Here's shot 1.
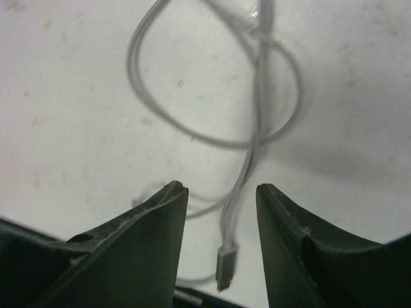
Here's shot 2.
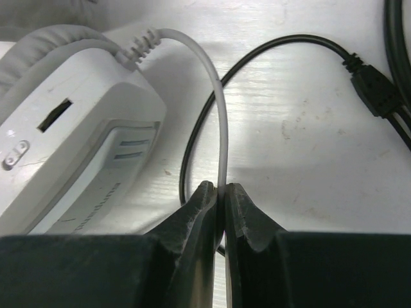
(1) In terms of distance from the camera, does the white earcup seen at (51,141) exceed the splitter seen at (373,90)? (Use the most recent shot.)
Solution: no
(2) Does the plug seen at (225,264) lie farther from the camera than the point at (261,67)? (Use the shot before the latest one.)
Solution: yes
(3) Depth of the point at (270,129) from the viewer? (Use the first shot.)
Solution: 20.7 cm from the camera.
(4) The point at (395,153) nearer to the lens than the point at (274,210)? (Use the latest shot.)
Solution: yes
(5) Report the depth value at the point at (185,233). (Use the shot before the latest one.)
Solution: Estimated at 26.0 cm.
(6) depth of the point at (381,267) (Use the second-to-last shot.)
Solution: I'd estimate 3.7 cm.
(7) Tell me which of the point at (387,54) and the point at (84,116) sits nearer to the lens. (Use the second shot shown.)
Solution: That's the point at (84,116).
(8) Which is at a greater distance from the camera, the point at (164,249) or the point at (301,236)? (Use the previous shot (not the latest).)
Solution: The point at (164,249), I'd say.
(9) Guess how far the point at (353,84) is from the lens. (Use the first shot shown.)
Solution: The depth is 18.0 cm.
